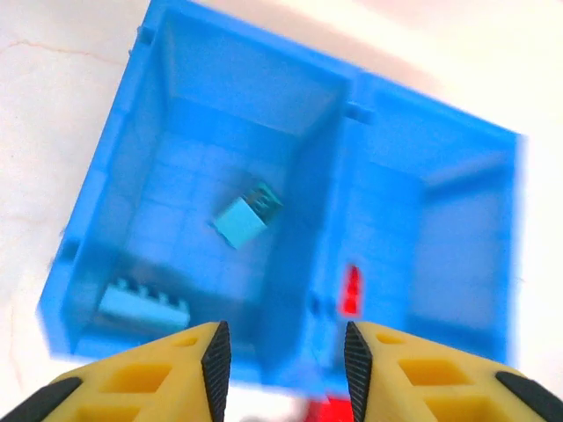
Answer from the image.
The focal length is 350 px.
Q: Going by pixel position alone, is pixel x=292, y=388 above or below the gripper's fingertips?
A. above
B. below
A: B. below
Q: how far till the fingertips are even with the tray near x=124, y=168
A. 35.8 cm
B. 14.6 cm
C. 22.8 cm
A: B. 14.6 cm
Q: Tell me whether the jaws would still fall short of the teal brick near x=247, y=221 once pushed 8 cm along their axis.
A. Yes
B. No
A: A. Yes
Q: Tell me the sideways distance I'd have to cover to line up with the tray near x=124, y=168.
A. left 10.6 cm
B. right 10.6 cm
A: A. left 10.6 cm
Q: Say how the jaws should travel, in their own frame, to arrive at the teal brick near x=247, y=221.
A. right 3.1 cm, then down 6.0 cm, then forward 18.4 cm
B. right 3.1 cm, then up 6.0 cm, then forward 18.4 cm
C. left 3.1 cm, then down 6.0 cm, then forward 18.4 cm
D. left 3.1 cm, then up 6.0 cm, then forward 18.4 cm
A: C. left 3.1 cm, then down 6.0 cm, then forward 18.4 cm
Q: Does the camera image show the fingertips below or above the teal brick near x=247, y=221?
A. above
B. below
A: B. below
